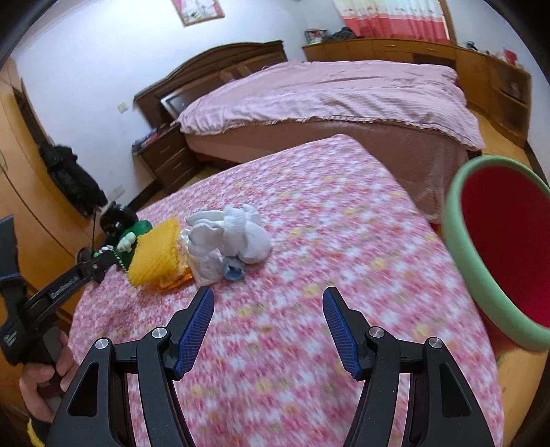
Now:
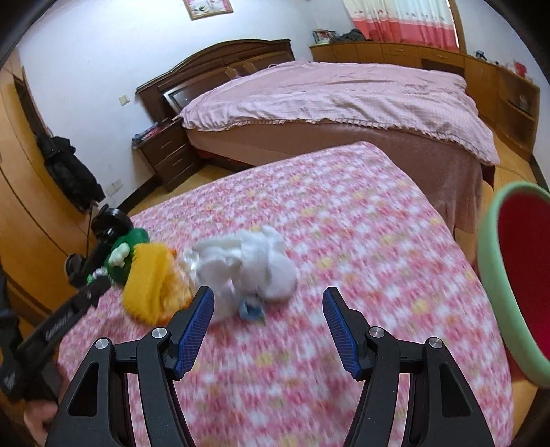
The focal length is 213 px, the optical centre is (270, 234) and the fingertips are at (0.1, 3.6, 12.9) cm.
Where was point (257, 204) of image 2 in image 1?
[243, 193]
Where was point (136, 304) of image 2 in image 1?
[141, 281]
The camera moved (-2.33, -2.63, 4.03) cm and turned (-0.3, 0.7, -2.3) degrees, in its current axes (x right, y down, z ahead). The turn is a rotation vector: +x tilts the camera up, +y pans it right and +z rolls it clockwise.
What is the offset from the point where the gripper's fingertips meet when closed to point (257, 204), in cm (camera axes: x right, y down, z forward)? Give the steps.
Same point in image 1: (243, 193)
Lens distortion: small
With the camera's turn undone = (243, 193) rotated by (0.3, -0.7, 2.3) degrees = (242, 191)
Disparity in x = 242 - 257 = -15 px
Pixels from centre = 242 - 270 = -28 px
Depth = (focal length · move right - pixels from centre · move ahead) / disparity = (213 · (-2.33) - (-28) · 4.03) / (-15) = (-496.29 - (-112.84)) / (-15) = -383.45 / (-15) = 25.6 cm
Right of the camera = (x - centre x) · depth / focal length = (257 - 270) · 25.6 / 213 = -1.6 cm
Down from the camera = (y - centre y) · depth / focal length = (204 - 234) · 25.6 / 213 = -3.6 cm
Offset = (right, down, depth) - fingertips = (-1.6, -3.6, 25.6) - (0.1, 3.6, 12.9) = (-1.7, -7.2, 12.7) cm
Between the fingers? no
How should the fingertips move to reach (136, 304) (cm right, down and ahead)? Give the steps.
Same point in image 1: (141, 281)
Lens distortion: too large to triangulate
Depth by eye ≈ 16.9 cm
Right of the camera ≈ -13.0 cm
Down from the camera ≈ 6.7 cm
Offset = (right, down, depth) - fingertips = (-13.0, 6.7, 16.9) - (0.1, 3.6, 12.9) = (-13.1, 3.1, 4.0) cm
Between the fingers? no
